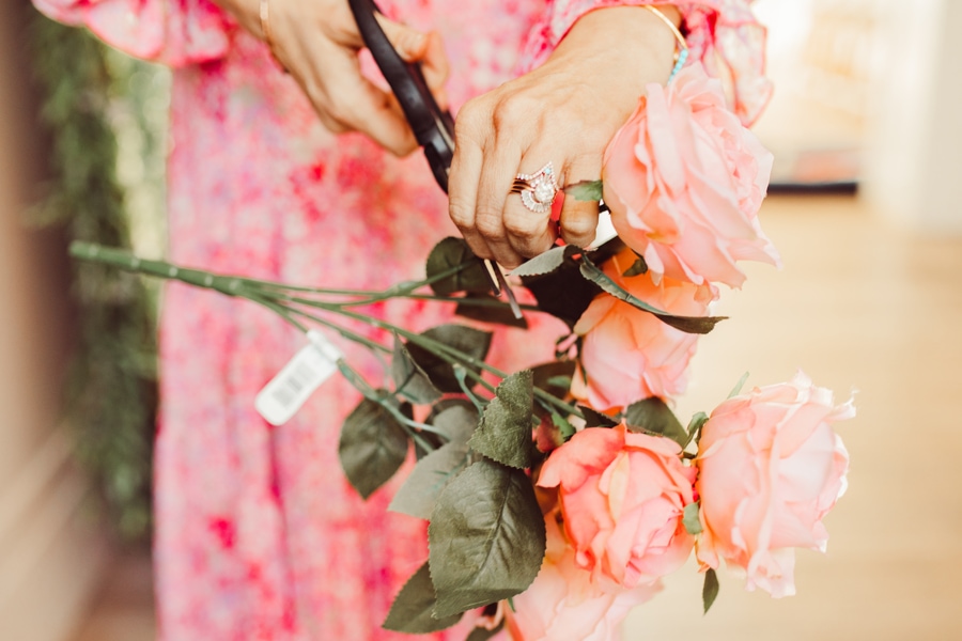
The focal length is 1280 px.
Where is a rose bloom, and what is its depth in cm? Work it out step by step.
Position in the image: (689, 184)
Edge pixels: (668, 86), (713, 282)
Apparent size = √((713 - 668)² + (282 - 86)²) = 201 px
True size ≈ 7.7 cm
Depth = focal length × true size / apparent size = 1280 × 7.7 / 201 = 49.0 cm
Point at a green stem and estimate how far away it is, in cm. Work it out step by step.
Position in the image: (272, 297)
Edge pixels: (75, 241), (579, 412)
Apparent size = √((579 - 75)² + (412 - 241)²) = 532 px
True size ≈ 27.4 cm
Depth = focal length × true size / apparent size = 1280 × 27.4 / 532 = 65.9 cm
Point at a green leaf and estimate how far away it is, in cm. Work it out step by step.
Position in the image: (484, 537)
Edge pixels: (462, 611), (506, 467)
Apparent size = √((506 - 462)² + (611 - 467)²) = 151 px
True size ≈ 6.1 cm
Depth = focal length × true size / apparent size = 1280 × 6.1 / 151 = 51.7 cm
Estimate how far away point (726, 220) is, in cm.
48.0
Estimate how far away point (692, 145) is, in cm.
48.0
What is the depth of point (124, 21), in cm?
70.6
